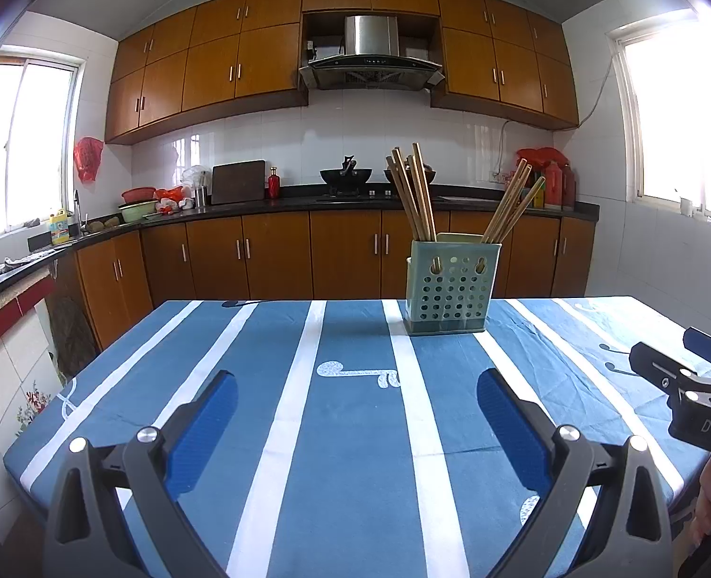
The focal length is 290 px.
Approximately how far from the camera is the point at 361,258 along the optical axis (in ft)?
5.146

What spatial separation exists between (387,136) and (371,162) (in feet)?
0.758

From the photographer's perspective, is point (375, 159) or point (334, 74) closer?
point (334, 74)

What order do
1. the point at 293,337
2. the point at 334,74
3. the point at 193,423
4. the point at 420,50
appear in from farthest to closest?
the point at 420,50 → the point at 334,74 → the point at 293,337 → the point at 193,423

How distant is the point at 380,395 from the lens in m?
0.300

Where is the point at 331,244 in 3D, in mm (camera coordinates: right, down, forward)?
(-130, -236, 1538)

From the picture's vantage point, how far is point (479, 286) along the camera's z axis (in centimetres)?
40.3

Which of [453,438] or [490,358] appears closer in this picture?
[453,438]

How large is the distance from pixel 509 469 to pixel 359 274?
143.2 cm

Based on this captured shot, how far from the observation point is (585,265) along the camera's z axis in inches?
62.11

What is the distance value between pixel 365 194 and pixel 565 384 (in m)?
1.540

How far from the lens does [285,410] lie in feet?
0.900

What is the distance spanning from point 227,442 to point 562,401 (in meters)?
0.364

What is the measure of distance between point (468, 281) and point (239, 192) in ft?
6.273

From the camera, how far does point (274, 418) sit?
0.860ft

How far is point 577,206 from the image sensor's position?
5.402ft

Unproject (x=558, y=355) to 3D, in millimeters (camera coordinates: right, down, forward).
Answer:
(299, 98, 344)

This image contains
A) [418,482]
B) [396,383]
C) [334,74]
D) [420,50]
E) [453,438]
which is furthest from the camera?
[420,50]

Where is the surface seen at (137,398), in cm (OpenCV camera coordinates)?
(-26.2, 13.1, 25.8)

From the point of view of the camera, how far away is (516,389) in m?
0.290

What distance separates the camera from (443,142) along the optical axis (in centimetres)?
186.5

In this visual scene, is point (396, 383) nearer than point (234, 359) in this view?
Yes

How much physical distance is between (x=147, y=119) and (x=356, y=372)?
2.235 m
